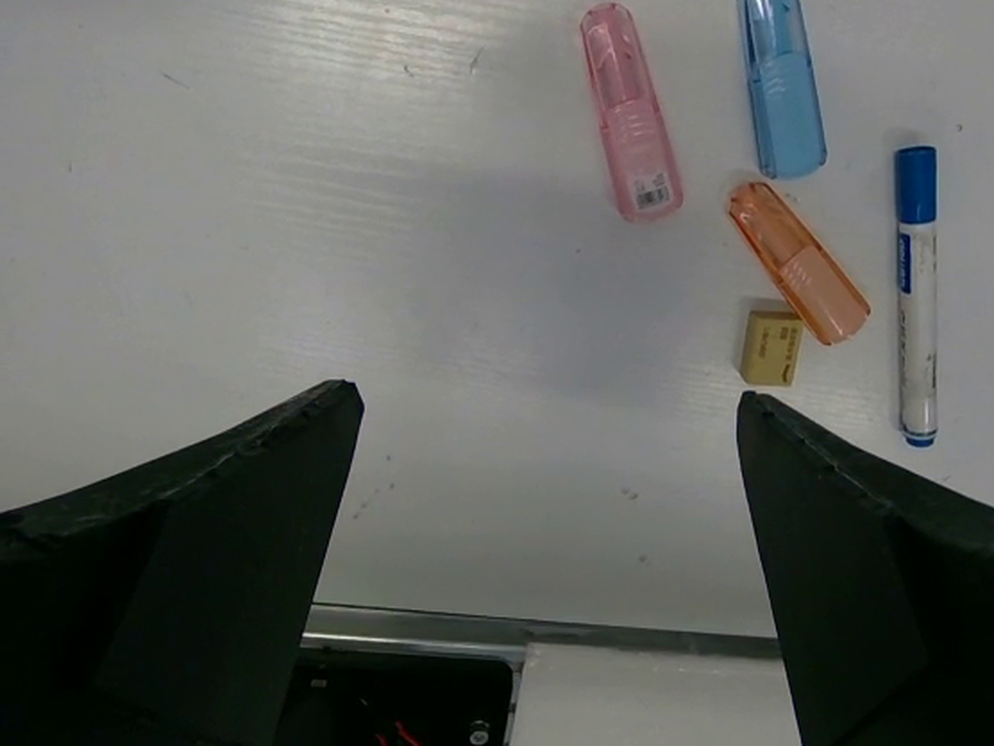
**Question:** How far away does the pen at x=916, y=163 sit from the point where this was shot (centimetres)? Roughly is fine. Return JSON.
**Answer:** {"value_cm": 29}

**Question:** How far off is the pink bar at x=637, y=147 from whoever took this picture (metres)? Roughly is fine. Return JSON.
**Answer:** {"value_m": 0.28}

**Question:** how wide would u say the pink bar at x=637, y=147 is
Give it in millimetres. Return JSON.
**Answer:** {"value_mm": 24}

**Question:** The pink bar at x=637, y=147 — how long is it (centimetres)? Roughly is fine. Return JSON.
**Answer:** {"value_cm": 8}

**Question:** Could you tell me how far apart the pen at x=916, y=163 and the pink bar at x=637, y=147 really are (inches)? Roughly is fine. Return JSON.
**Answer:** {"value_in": 5}

